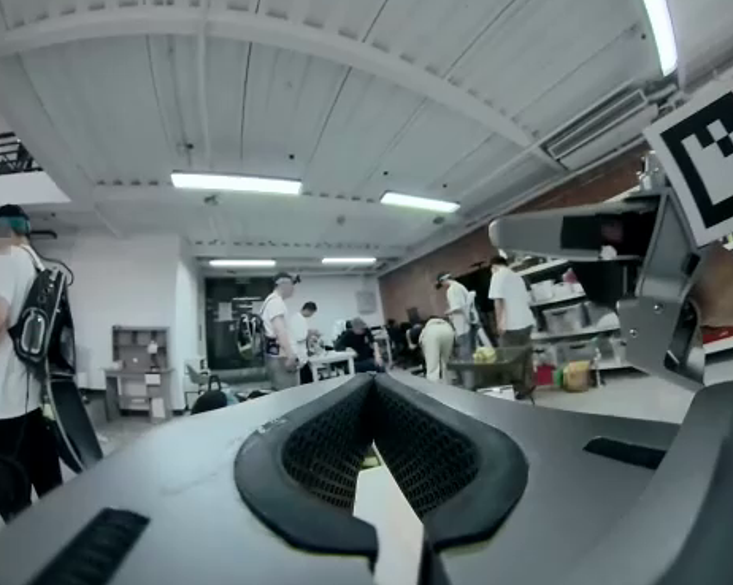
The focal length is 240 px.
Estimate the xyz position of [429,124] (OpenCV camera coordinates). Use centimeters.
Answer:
(62.7, -163.2, 195.5)

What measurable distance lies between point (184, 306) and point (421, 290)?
4706 mm

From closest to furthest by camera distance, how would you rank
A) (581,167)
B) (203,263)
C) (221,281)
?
(581,167) → (203,263) → (221,281)

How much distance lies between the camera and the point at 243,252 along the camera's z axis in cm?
450.9

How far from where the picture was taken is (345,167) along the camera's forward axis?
98.58 inches

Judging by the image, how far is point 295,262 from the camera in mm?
5029

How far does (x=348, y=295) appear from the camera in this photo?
526.7 centimetres

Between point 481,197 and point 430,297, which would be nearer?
point 481,197

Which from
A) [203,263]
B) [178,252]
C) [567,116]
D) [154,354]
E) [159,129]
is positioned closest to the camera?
[159,129]

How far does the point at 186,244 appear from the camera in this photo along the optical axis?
3.798 metres

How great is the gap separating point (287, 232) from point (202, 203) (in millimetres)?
1674

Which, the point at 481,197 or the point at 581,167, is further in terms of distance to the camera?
the point at 481,197

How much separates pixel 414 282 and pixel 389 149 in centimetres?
351.0

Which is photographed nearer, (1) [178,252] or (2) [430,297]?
(1) [178,252]

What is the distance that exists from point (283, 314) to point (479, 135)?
2797mm

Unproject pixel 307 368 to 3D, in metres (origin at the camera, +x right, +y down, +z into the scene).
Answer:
(-0.799, 1.047, 3.199)

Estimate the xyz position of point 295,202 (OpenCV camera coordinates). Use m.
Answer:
(-0.967, -1.216, 3.024)

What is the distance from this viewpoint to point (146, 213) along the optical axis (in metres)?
2.680

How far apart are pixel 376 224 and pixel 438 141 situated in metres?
2.213

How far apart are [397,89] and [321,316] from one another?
4234 millimetres

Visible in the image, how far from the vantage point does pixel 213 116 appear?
1.478 m

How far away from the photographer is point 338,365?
3777 millimetres

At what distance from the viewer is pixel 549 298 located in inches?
98.12
